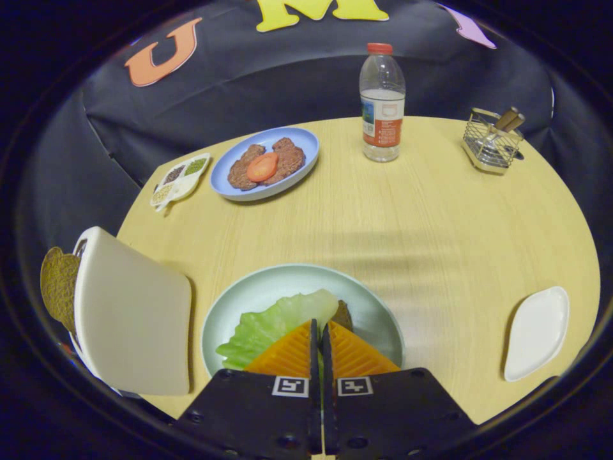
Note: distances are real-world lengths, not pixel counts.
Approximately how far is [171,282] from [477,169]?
1.687 feet

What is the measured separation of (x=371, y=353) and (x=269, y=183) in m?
0.291

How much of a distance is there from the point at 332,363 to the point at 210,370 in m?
0.160

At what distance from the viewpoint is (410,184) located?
270 millimetres

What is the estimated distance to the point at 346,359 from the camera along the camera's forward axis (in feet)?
0.279

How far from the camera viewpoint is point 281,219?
286 millimetres

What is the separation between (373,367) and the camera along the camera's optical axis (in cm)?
7.5

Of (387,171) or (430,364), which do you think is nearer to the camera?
(430,364)

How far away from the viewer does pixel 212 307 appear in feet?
0.632

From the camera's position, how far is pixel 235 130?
1.813ft

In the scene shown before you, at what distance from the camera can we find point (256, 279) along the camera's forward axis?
210mm

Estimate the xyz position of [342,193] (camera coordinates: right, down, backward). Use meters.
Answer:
(0.051, -0.060, -0.288)

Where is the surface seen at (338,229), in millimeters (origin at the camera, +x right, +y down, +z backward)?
(39, 0, -253)

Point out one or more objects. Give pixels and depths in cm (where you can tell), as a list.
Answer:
- white tray (537, 332)
- wooden table (418, 224): 22.9 cm
- small seasoning dish (179, 179): 39.8 cm
- water bottle (382, 103)
- blue plate (297, 137): 37.6 cm
- leafy greens (272, 326)

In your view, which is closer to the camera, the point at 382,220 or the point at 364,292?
the point at 364,292

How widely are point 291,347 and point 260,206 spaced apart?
0.252 metres

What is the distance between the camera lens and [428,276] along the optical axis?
0.188m
